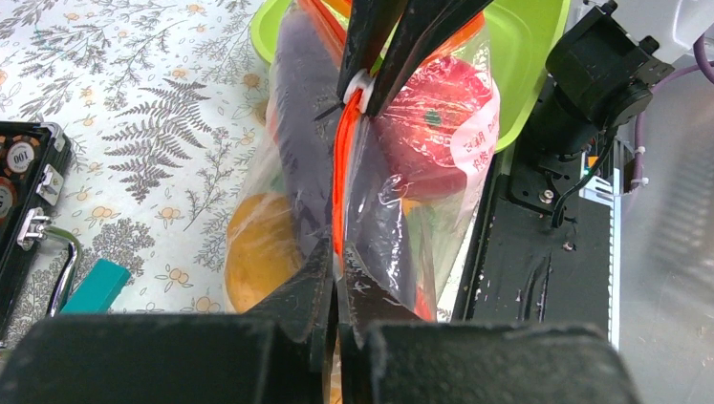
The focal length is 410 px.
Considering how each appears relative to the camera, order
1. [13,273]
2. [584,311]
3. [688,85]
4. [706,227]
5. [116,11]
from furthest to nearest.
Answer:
1. [688,85]
2. [116,11]
3. [706,227]
4. [584,311]
5. [13,273]

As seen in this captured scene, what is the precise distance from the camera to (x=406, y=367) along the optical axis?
1.26 inches

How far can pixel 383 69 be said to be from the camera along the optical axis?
0.150 metres

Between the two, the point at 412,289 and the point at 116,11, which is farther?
the point at 116,11

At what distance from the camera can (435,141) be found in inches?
7.17

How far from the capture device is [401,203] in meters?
0.175

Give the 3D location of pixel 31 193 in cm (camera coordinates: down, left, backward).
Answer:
(-0.7, 26.4, -31.9)

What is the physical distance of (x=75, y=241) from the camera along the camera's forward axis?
33.1cm

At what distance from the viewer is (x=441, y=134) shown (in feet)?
0.602

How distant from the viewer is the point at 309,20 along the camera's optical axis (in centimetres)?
19.4

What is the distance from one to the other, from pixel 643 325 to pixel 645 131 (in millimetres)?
250

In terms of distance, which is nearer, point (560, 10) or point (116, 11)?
point (560, 10)

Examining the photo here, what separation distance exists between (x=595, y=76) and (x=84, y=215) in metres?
0.459

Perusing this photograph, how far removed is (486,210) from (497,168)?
5.5cm

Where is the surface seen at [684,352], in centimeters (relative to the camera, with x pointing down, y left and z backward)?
(13.2, -28.7, -36.9)

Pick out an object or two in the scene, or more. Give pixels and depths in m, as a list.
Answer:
- red apple (432, 126): 0.182 m
- orange pepper (260, 251): 0.184 m
- orange-red zipper (343, 164): 0.152 m
- purple eggplant (302, 107): 0.182 m

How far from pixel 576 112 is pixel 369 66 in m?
0.312

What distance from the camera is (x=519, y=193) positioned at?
42.2 cm
